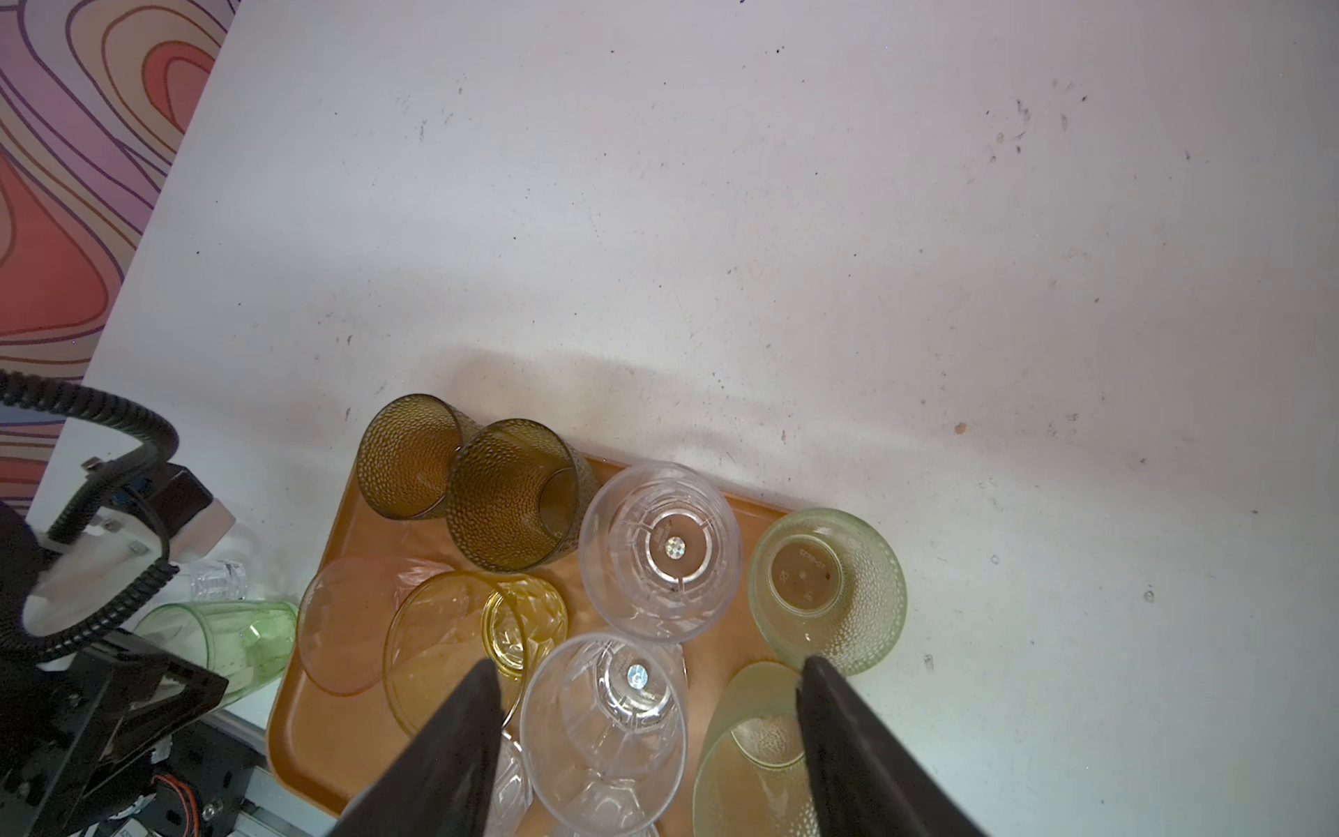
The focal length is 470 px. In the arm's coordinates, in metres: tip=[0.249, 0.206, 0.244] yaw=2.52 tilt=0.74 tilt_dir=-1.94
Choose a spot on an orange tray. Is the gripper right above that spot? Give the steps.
Orange tray: pixel (332, 739)
Where the gripper would land: (710, 587)
Offset right in the picture ≈ -0.282 m
Offset up in the picture ≈ -0.105 m
Picture right, in the arm's axes = (cos(yaw), sin(yaw)) = (cos(2.52), sin(2.52)) = (-0.813, 0.582)
Picture up, in the arm's axes = (-sin(yaw), cos(yaw)) = (-0.582, -0.813)
Move = offset right × picture right + offset up × picture up = -0.282 × (-0.813, 0.582) + (-0.105) × (-0.582, -0.813) = (0.290, -0.079) m
New position = tip + move = (0.249, 0.206) + (0.290, -0.079) = (0.539, 0.127) m
Length of the move = √(0.290² + (-0.079)²) = 0.301 m
Lined up (within 0.02 m)? 0.301 ≥ 0.02, so no
